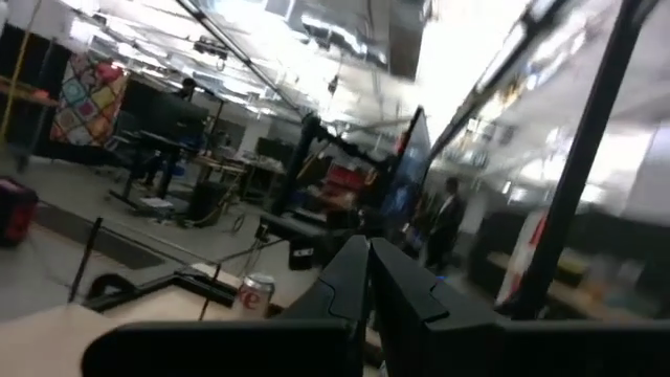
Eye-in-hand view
Question: depth from camera for the red-lettered can near (252, 291)
[meters] Digits only.
Answer: 0.6

Question: What's the spatial distance between the red-lettered can near (252, 291) and pixel (410, 178) in meters? Digits only.
Answer: 0.9

Question: How far apart are pixel (174, 163) and pixel (244, 134) in real space, point to point in meters? Digits only.
Answer: 1.2

Question: How far back from the lens is pixel (144, 202) in meters? Digits only.
Answer: 4.0

Question: How far does pixel (174, 163) lie from the point of view of this shot in meters? Digits only.
Answer: 4.3

Question: Let me know the depth of pixel (148, 31). [meters] Digits only.
Answer: 4.8

